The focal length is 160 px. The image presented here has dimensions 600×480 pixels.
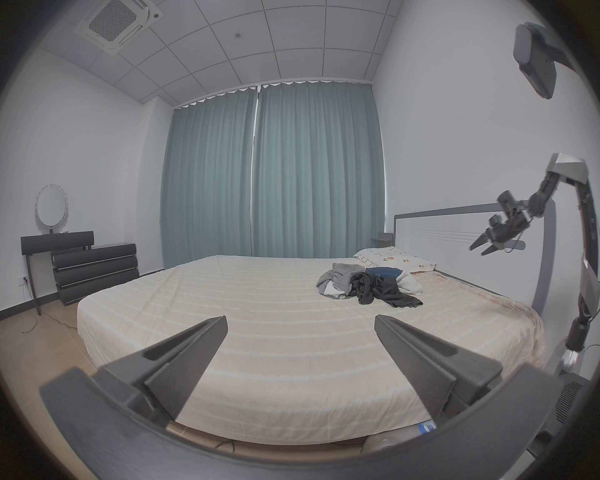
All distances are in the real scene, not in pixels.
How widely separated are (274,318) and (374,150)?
2210 mm

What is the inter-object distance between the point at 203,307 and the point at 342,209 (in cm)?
175.9

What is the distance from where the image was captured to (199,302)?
23.76 inches

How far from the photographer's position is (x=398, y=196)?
1.53 m

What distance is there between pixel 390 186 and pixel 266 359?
2004mm

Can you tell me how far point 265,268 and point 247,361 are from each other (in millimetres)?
896

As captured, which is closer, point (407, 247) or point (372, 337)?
point (372, 337)

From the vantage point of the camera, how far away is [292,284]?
0.89m

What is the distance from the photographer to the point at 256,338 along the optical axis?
42.2 centimetres

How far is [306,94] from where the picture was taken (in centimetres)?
182.4

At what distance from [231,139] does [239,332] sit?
239.2 cm

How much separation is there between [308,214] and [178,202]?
196.6 cm

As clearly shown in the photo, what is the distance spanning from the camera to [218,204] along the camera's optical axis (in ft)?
6.67

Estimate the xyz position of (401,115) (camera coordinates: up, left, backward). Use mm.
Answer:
(1278, -1047, -1236)

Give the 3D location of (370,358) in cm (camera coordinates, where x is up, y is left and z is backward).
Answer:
(-29.8, -17.9, -33.0)

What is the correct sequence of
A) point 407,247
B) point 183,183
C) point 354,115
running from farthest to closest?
point 183,183 > point 354,115 > point 407,247

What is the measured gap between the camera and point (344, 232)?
1.96 m

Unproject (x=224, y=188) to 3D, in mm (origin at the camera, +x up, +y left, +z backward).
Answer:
(685, 1013, -2011)

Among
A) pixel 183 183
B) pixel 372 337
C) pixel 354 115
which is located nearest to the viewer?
pixel 372 337

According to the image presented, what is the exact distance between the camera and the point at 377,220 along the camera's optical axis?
76.63 inches

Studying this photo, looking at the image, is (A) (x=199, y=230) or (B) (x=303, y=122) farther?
(A) (x=199, y=230)

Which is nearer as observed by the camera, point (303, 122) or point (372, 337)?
point (372, 337)

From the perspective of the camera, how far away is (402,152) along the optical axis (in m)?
1.36
